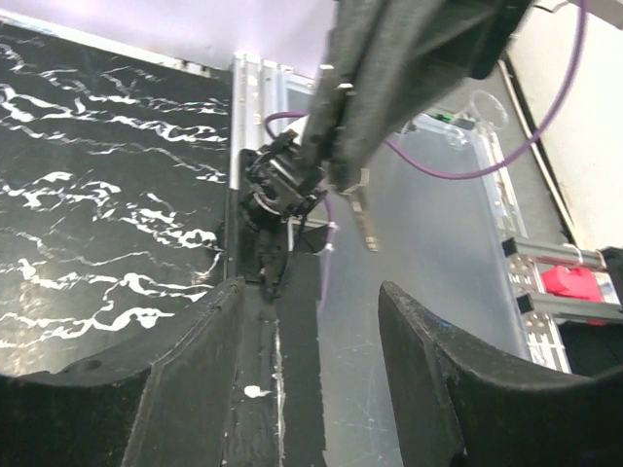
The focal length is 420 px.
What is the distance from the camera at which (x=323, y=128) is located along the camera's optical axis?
104mm

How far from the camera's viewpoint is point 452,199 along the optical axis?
765mm

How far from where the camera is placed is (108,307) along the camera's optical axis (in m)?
0.445

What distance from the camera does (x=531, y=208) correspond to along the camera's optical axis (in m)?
2.113

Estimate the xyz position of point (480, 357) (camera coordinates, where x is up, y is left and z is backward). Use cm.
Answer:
(-2.4, -3.2, -7.9)

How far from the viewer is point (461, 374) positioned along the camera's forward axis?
0.068 metres

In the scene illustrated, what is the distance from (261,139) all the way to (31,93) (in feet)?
0.962

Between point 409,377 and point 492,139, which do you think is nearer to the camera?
point 409,377

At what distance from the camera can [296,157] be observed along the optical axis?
0.454 metres

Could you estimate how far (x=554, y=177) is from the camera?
2282mm

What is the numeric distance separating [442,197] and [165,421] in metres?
0.740

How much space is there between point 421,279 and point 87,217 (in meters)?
0.466

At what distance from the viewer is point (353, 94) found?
103mm

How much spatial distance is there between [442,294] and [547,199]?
1.898 m

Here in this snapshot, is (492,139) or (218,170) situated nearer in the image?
(218,170)

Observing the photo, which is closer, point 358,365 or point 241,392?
point 241,392

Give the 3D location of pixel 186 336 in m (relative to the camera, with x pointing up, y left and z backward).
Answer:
(-0.022, 0.027, -0.091)
